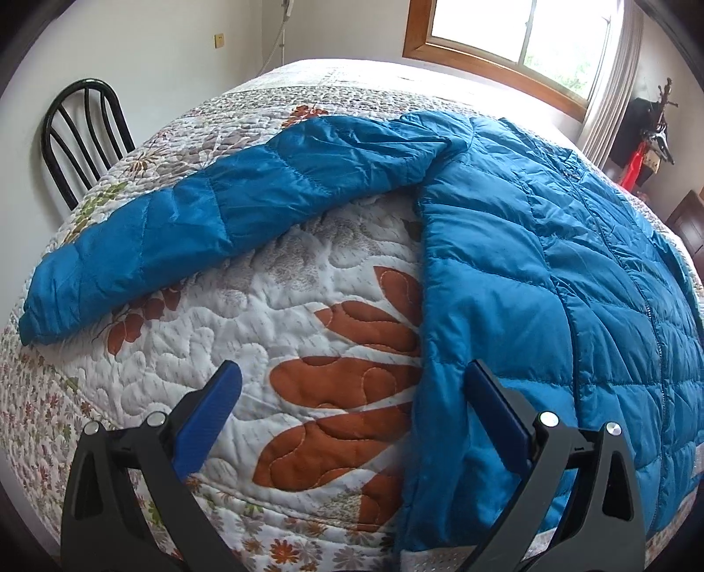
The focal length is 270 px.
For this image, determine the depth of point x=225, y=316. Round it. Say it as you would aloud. Fourteen centimetres
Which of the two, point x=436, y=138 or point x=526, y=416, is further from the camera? Point x=436, y=138
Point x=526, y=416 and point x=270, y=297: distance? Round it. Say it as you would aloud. Fourteen centimetres
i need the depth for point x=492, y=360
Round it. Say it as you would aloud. Eleven centimetres
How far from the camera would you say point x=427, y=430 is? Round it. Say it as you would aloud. Ten centimetres
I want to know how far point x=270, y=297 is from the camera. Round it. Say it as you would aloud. Fifteen centimetres
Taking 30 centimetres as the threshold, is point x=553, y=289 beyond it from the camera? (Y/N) N
